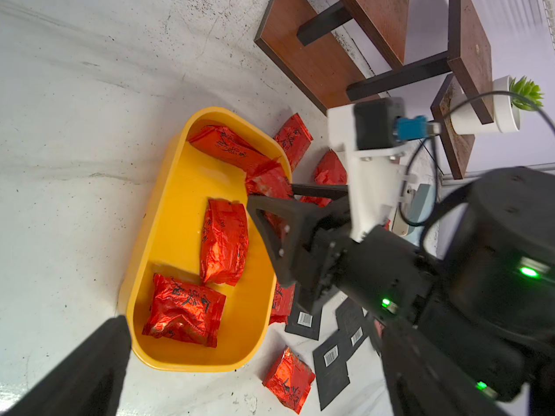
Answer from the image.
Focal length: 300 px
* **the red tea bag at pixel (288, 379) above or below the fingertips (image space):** below
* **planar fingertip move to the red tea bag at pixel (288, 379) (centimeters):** 4.0 right and 34.0 down
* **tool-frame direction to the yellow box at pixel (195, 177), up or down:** down
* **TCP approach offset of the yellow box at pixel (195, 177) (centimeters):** 26.0
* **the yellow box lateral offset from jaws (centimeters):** 8.0 left
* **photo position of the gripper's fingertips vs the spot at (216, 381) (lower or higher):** higher
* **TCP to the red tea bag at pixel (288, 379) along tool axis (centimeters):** 17.9
